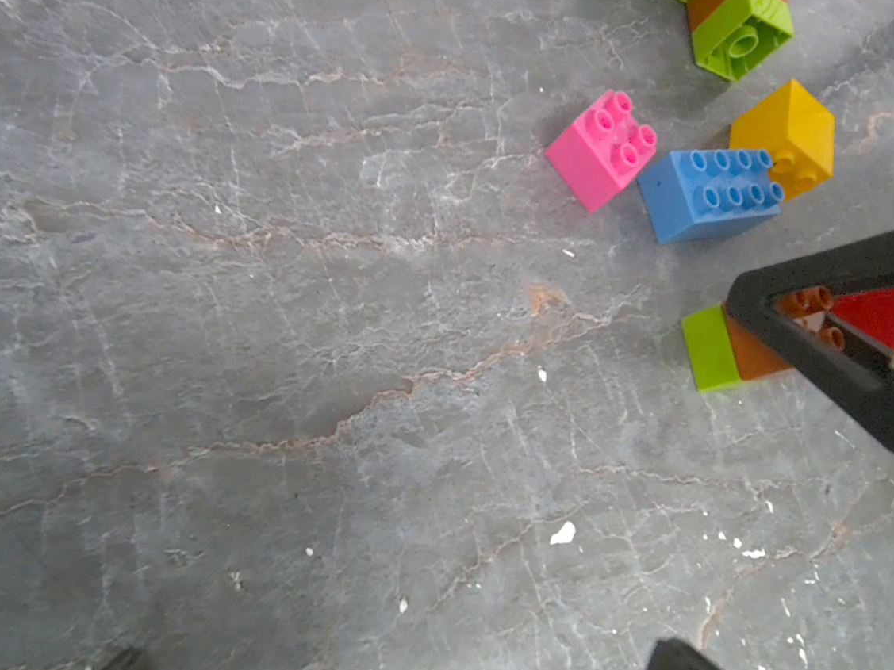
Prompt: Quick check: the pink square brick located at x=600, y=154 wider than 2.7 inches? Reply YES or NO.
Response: NO

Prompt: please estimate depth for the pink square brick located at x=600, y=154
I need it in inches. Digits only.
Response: 8.3

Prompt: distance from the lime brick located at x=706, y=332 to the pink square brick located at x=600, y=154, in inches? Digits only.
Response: 3.3

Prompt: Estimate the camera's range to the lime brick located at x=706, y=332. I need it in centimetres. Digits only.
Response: 22.8

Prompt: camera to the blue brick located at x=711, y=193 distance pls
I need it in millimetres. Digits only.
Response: 229

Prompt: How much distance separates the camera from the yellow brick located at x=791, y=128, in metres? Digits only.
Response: 0.250

